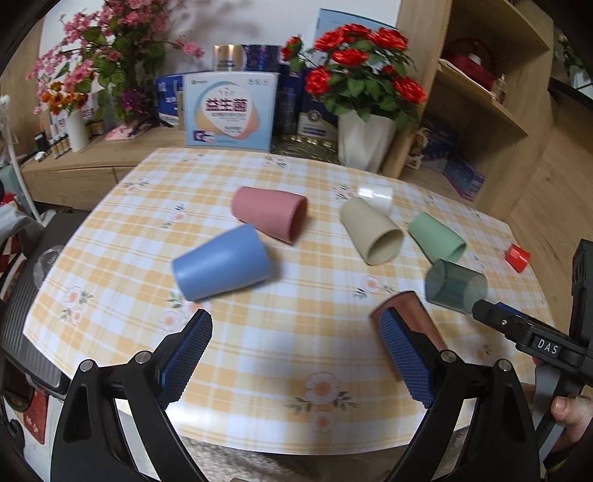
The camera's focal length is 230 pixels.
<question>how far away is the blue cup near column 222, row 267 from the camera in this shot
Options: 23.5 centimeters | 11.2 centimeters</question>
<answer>23.5 centimeters</answer>
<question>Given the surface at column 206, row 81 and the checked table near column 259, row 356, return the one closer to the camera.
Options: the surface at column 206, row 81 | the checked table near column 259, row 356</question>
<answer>the checked table near column 259, row 356</answer>
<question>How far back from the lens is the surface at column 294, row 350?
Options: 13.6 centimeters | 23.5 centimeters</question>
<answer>23.5 centimeters</answer>
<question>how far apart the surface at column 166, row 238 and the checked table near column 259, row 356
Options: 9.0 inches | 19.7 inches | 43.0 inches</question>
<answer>9.0 inches</answer>
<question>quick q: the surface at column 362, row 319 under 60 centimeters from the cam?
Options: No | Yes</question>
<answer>Yes</answer>
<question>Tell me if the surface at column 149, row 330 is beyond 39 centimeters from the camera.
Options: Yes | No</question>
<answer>No</answer>
